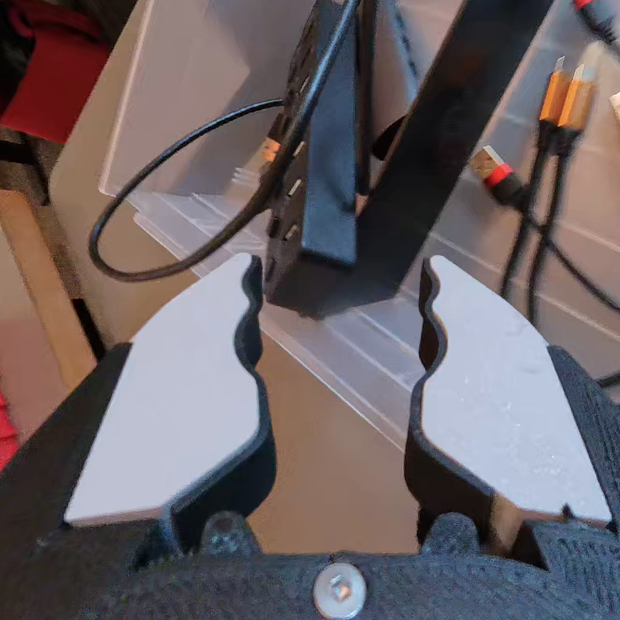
What distance separates pixel [361, 298] from the camera in cm?
Approximately 21.4 centimetres.

Is the gap between the camera and pixel [84, 451] smaller than 3.9 centimetres? Return a boolean.
false

What is the depth value of pixel [455, 320] in cm?
9.7 centimetres.

